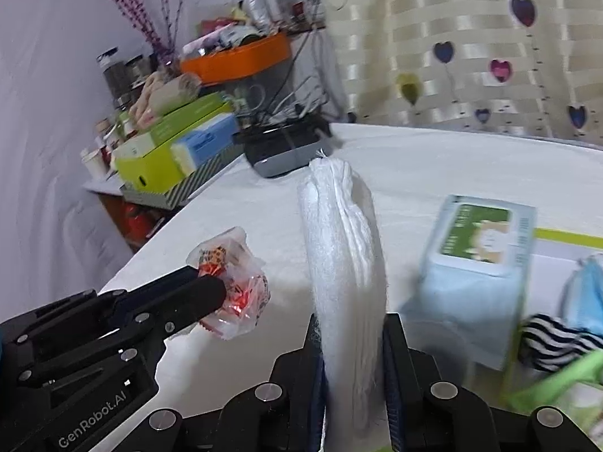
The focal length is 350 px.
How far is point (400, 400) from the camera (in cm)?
7.8
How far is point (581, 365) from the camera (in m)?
0.179
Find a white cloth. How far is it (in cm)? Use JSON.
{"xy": [345, 254], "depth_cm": 10.5}
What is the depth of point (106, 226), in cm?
104.6
